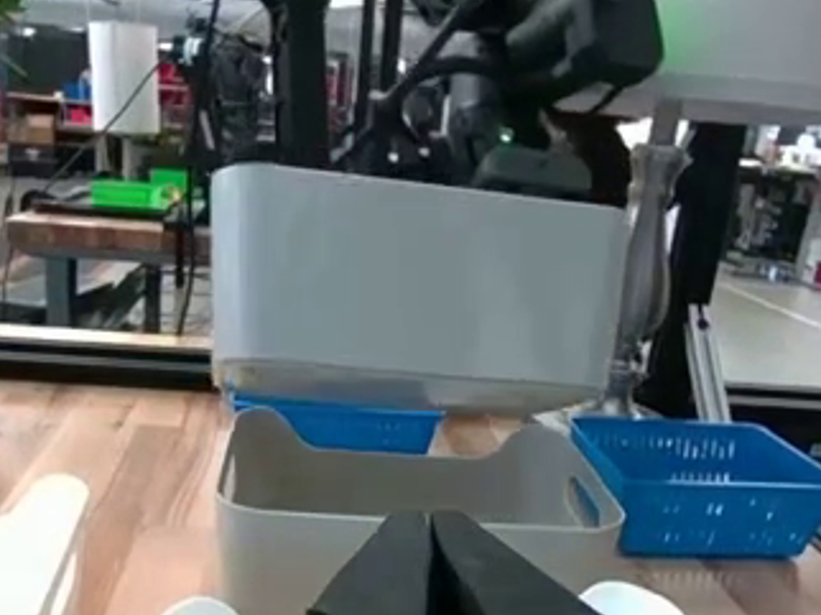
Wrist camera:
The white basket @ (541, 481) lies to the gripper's right.
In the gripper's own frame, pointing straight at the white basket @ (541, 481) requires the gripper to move down.
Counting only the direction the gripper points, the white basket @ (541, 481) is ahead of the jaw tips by 0.387 m.
